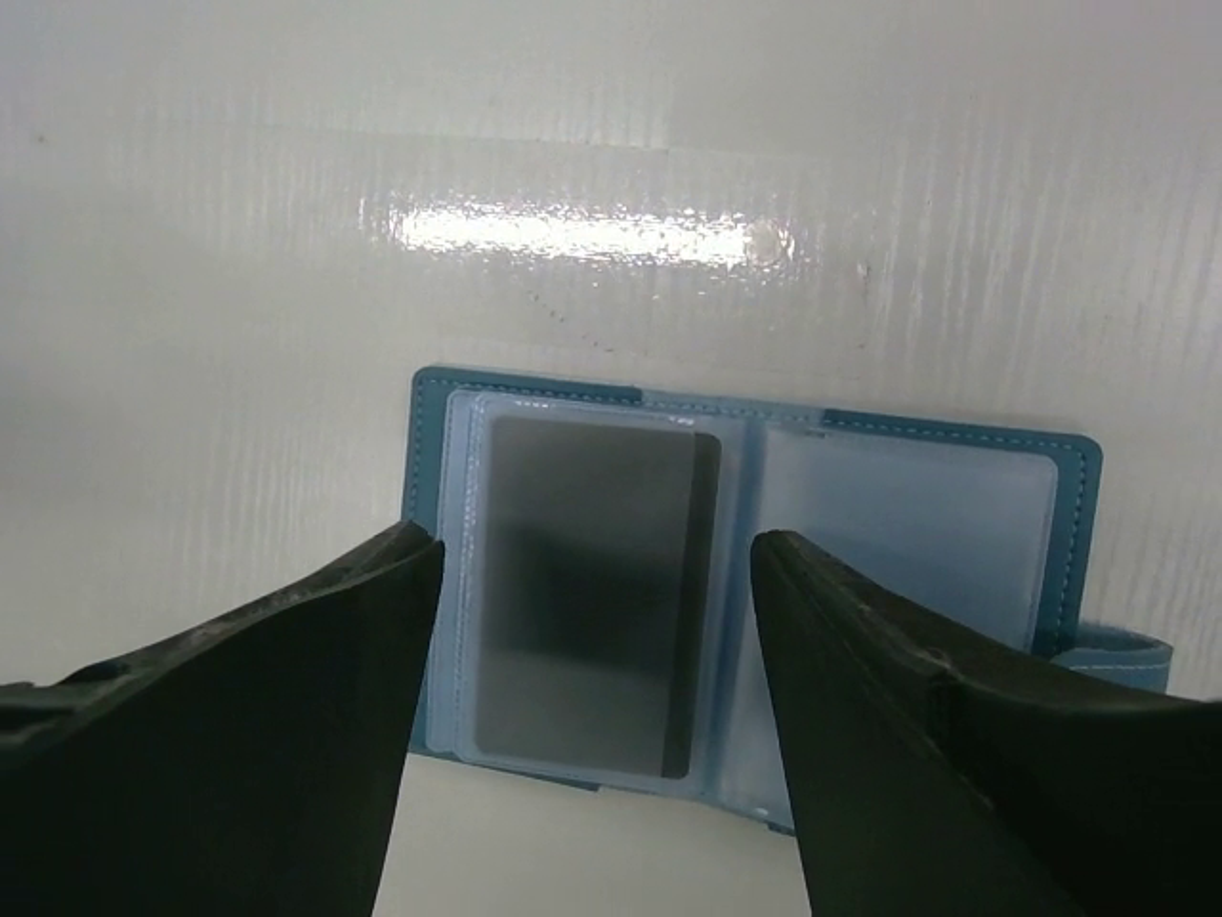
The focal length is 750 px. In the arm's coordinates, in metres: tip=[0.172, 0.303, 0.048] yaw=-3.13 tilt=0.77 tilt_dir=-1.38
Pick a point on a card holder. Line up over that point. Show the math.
Card holder: at (898, 554)
Spot straight below the gripper: (617, 516)
Gap right in the image ~ 0.066 m
Gap up in the image ~ -0.008 m
Image right, in the arm's axes = (cos(yaw), sin(yaw)) = (cos(-3.13), sin(-3.13)) = (-1.000, -0.012)
Image up, in the arm's axes = (-sin(yaw), cos(yaw)) = (0.012, -1.000)
Move = gap right * image right + gap up * image up = 0.066 * (-1.000, -0.012) + (-0.008) * (0.012, -1.000) = (-0.066, 0.007) m
New position = tip + move = (0.172, 0.303) + (-0.066, 0.007) = (0.106, 0.310) m
Length of the move = sqrt((-0.066)**2 + 0.007**2) = 0.066 m
Lined up before moving (within 0.02 m)? 0.066 >= 0.02, so no
